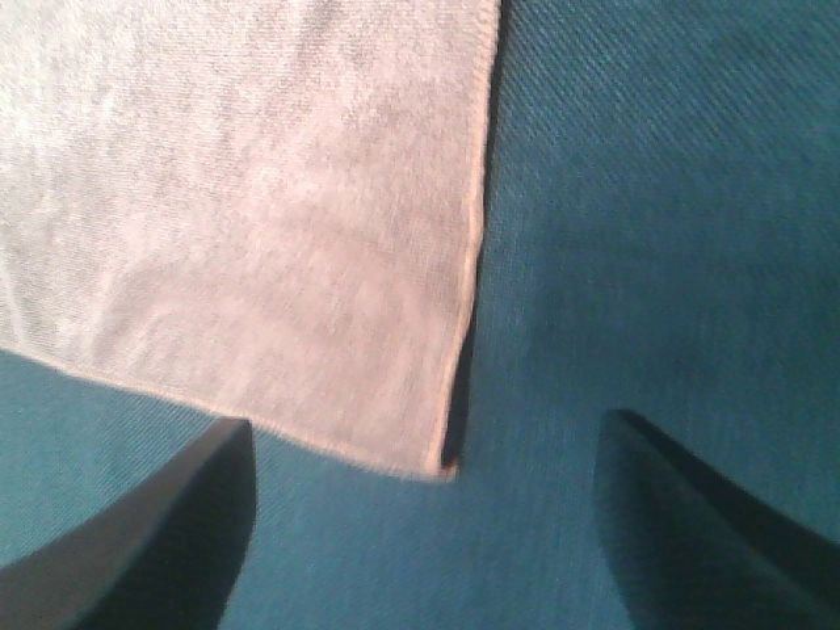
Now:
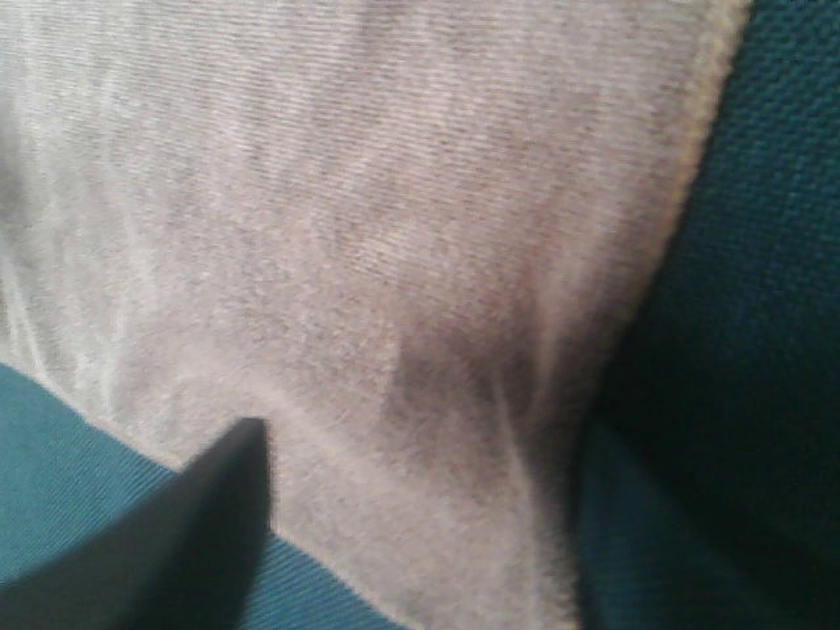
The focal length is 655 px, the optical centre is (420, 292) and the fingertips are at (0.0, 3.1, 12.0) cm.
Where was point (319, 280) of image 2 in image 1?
[268, 216]
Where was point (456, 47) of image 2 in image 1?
[356, 62]
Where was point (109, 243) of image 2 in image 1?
[100, 220]
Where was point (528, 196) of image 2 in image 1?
[402, 142]
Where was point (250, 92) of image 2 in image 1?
[221, 98]
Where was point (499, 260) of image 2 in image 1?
[389, 182]
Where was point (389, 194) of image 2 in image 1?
[316, 153]
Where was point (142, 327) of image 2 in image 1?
[127, 277]
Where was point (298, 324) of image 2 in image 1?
[254, 248]
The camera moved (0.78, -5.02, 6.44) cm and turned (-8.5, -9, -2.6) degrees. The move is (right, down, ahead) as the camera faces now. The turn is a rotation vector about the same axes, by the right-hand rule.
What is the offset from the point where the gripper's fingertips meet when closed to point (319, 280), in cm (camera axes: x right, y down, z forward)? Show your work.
Match in image 1: (268, 216)
Lens distortion: small
Without the rotation = (268, 216) rotated by (8.5, 9, 2.6) degrees = (377, 113)
Parallax in y = 113 − 280 = -167 px
Pixels from centre = 113 − 292 = -179 px
Depth = (focal length × move down − pixels from centre × move ahead) ÷ parallax = (655 × (-5.02) − (-179) × 6.44) ÷ (-167) = (-3288.1 − (-1152.76)) ÷ (-167) = -2135.34 ÷ (-167) = 12.8 cm
Right of the camera = (x − centre x) × depth ÷ focal length = (319 − 420) × 12.8 ÷ 655 = -2.0 cm
Down from the camera = (y − centre y) × depth ÷ focal length = (280 − 292) × 12.8 ÷ 655 = -0.2 cm
Offset = (right, down, depth) − fingertips = (-2.0, -0.2, 12.8) − (0.0, 3.1, 12.0) = (-2.0, -3.3, 0.8) cm
Is that point where the fingertips would close? no
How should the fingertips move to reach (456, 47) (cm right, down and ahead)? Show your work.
Match in image 1: (356, 62)
Lens distortion: small
Without the rotation = (356, 62) rotated by (8.5, 9, 2.6) degrees = (472, -54)
Parallax in y = -54 − 47 = -101 px
Pixels from centre = -54 − 292 = -346 px
Depth = (focal length × move down − pixels from centre × move ahead) ÷ parallax = (655 × (-5.02) − (-346) × 6.44) ÷ (-101) = (-3288.1 − (-2228.24)) ÷ (-101) = -1059.86 ÷ (-101) = 10.5 cm
Right of the camera = (x − centre x) × depth ÷ focal length = (456 − 420) × 10.5 ÷ 655 = 0.6 cm
Down from the camera = (y − centre y) × depth ÷ focal length = (47 − 292) × 10.5 ÷ 655 = -3.9 cm
Offset = (right, down, depth) − fingertips = (0.6, -3.9, 10.5) − (0.0, 3.1, 12.0) = (0.6, -7.0, -1.5) cm
Is that point where the fingertips would close? no
